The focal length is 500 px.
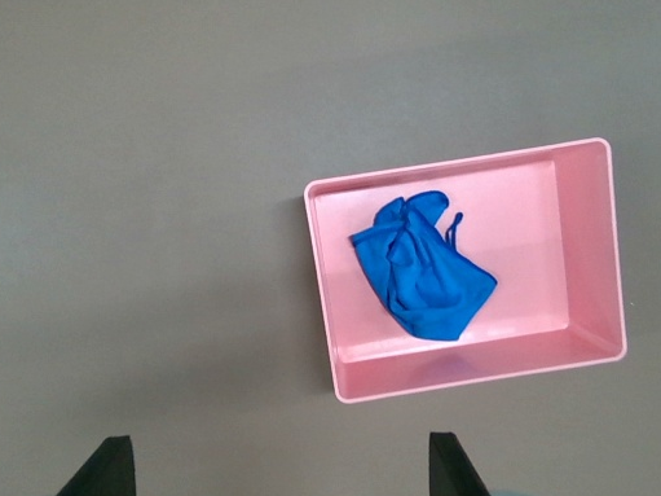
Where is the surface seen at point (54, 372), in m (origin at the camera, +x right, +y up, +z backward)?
(-0.353, -0.159, -0.622)

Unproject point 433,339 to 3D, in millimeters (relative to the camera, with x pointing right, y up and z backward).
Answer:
(128, -114, -623)

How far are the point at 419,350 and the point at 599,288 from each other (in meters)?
0.221

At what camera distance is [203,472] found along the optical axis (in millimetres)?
644

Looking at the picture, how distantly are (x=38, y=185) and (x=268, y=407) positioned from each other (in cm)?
39.8

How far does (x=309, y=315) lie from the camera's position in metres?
0.631

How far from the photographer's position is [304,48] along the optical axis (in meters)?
0.599

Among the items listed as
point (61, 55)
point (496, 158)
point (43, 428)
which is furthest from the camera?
point (43, 428)

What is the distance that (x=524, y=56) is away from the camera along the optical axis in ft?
2.007

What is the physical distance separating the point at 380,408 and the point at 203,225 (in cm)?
32.5

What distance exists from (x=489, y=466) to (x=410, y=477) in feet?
0.348

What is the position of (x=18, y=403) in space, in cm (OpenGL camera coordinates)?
(-40.3, -20.1, -62.4)

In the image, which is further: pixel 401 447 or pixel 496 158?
pixel 401 447

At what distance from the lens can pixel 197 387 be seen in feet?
2.077

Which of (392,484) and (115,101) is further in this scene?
(392,484)

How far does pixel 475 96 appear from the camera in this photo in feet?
2.014

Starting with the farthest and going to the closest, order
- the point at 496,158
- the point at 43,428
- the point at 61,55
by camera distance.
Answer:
the point at 43,428 > the point at 61,55 > the point at 496,158

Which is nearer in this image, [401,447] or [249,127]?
[249,127]

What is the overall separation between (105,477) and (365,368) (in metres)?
0.512

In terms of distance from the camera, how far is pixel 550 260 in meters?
0.637

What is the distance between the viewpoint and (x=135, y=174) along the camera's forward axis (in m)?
0.604

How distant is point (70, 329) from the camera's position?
618 millimetres

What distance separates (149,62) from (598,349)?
62.0 cm
